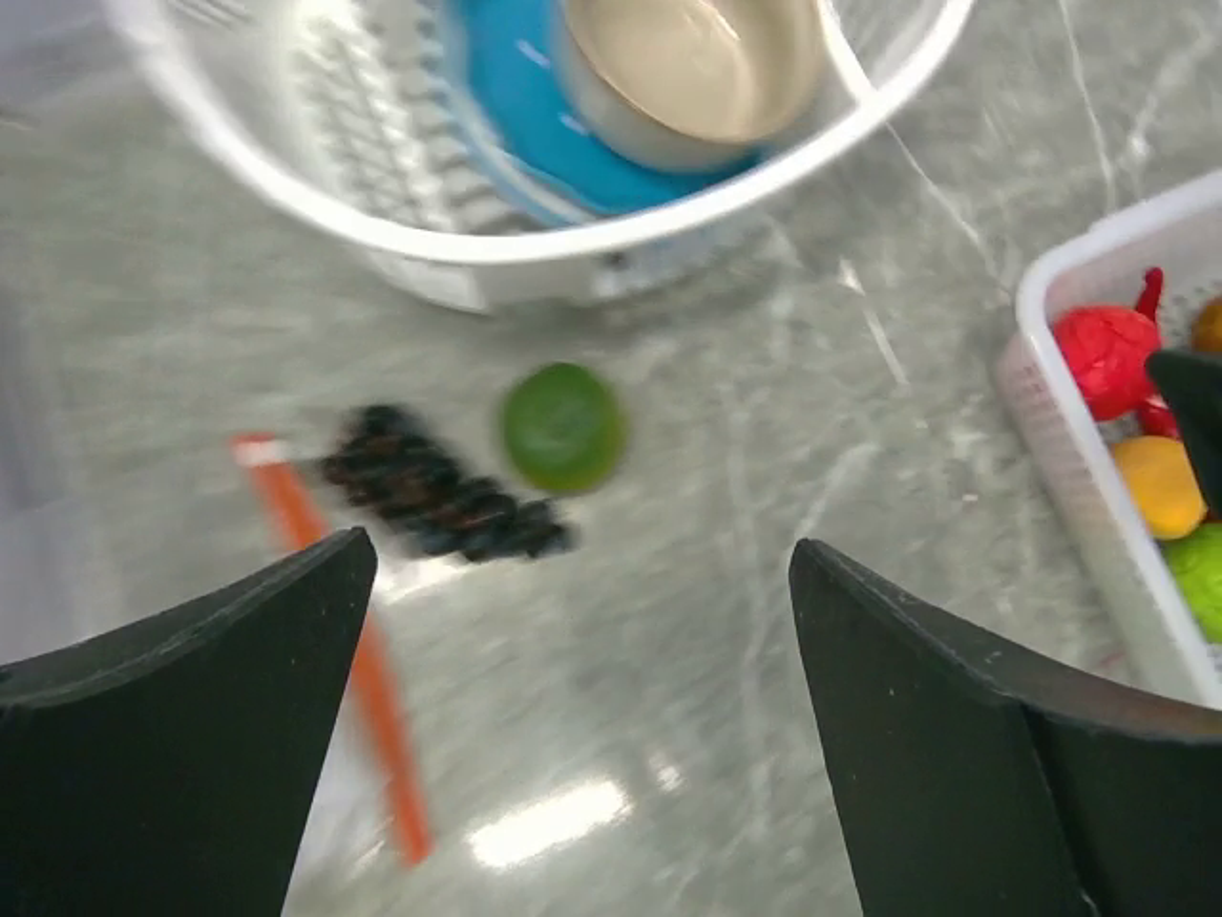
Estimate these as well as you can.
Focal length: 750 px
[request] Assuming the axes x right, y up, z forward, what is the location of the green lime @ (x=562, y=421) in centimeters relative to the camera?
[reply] (-2.5, 2.3, 41.2)
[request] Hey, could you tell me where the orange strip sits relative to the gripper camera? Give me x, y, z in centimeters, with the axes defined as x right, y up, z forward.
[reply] (-21.5, 0.8, 45.5)
